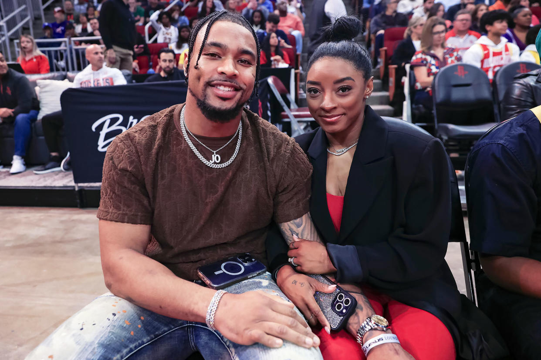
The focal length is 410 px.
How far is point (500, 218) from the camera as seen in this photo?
1.31m

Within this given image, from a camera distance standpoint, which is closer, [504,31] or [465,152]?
[465,152]

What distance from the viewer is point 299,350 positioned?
1063mm

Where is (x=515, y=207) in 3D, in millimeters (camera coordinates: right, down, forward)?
(775, 87, 1291)

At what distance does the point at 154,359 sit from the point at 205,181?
22.3 inches

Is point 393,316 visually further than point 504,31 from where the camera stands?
No

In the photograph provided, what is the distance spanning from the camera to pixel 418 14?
781 cm

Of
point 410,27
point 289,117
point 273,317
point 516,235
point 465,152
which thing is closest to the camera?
point 273,317

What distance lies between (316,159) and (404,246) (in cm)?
43

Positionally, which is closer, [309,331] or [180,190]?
[309,331]

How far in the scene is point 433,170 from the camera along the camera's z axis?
135 centimetres

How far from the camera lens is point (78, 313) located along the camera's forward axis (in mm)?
1192

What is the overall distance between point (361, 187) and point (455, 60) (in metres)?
4.47

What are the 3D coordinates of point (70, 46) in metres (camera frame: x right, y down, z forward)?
(-4.34, -2.91, 8.87)

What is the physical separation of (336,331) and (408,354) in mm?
210

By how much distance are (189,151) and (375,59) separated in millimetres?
7288

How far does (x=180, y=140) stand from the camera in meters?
1.40

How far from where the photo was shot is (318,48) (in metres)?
1.50

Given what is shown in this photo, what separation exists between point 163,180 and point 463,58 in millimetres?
4756

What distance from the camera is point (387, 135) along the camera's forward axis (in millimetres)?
1436

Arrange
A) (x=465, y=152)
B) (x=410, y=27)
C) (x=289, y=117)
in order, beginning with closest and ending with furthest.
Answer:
(x=465, y=152) → (x=289, y=117) → (x=410, y=27)

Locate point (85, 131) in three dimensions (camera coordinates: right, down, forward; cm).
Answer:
(-172, -45, 380)

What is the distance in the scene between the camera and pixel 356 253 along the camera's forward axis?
131 centimetres
